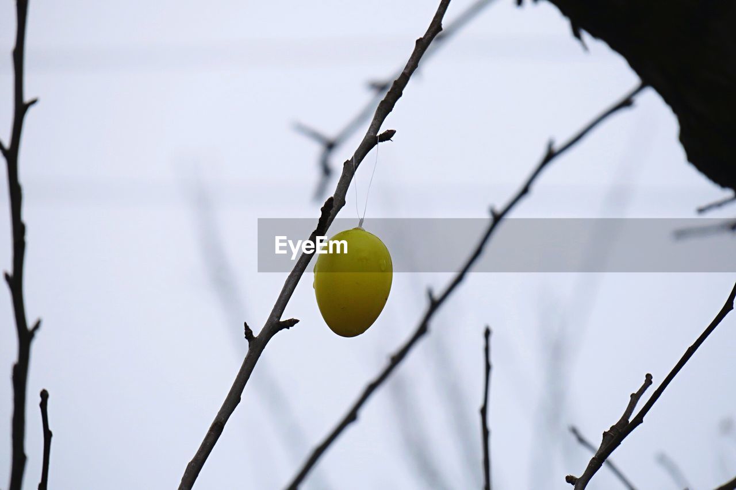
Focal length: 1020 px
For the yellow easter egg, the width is 4.7 cm.
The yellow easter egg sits 60.6 cm from the camera.
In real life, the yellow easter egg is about 6.7 cm long.
